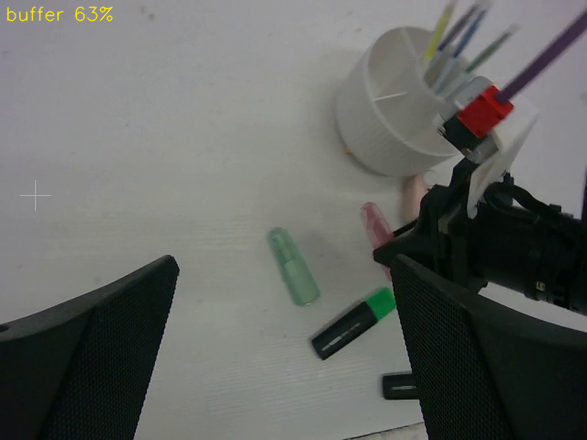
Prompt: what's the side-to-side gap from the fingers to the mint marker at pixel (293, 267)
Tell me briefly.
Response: 4 millimetres right.

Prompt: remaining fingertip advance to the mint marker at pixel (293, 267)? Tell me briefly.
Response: The mint marker at pixel (293, 267): 131 millimetres.

